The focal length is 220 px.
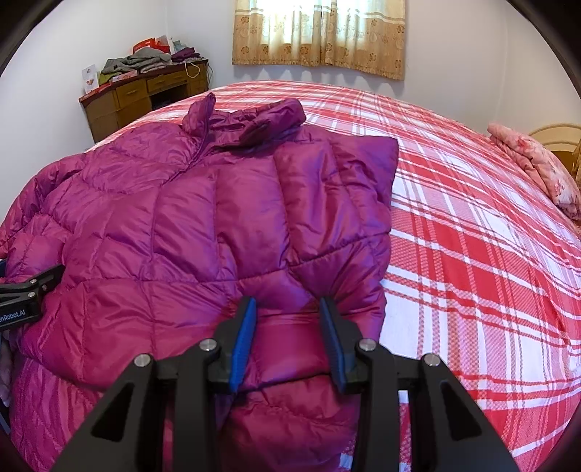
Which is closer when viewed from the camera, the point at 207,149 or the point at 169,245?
the point at 169,245

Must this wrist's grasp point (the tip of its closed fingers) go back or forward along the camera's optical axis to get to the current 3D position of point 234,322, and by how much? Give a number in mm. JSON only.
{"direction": "back", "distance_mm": 41}

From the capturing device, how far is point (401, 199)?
208mm

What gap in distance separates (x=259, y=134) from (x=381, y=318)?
0.633 ft

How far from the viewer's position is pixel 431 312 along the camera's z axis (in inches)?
4.84

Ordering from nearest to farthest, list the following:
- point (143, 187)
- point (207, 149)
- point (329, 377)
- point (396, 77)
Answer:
point (329, 377) < point (143, 187) < point (207, 149) < point (396, 77)

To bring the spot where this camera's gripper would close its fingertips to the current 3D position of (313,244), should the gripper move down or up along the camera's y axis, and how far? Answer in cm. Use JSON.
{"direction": "up", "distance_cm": 3.9}

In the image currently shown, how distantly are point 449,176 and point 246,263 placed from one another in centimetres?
32.3

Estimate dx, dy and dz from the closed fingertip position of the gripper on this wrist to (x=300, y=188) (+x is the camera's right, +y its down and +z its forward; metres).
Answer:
(0.010, -0.075, 0.011)

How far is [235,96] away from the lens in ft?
1.926

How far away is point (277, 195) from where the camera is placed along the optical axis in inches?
5.59

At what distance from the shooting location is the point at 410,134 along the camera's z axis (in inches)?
15.00

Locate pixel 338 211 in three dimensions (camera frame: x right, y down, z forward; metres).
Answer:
(0.032, -0.021, 0.126)

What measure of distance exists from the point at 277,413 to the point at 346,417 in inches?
1.22

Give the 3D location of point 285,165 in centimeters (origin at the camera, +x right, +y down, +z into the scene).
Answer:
(0.2, -6.1, 15.7)

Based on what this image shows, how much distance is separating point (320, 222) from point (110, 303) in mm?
130

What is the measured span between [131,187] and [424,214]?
0.299 metres

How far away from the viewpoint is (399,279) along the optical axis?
14.2 centimetres

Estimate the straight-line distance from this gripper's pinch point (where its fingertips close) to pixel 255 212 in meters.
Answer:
0.061

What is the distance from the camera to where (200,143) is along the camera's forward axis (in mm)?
244

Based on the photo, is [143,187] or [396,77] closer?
[143,187]

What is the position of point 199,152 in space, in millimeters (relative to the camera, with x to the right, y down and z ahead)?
(-100, -115, 237)

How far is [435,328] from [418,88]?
2078 mm

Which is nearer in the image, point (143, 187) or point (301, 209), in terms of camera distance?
point (301, 209)

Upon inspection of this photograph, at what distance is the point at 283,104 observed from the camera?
0.688ft

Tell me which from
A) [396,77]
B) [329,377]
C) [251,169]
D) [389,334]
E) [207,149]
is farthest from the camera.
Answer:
[396,77]

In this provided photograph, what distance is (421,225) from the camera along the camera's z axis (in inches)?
7.13
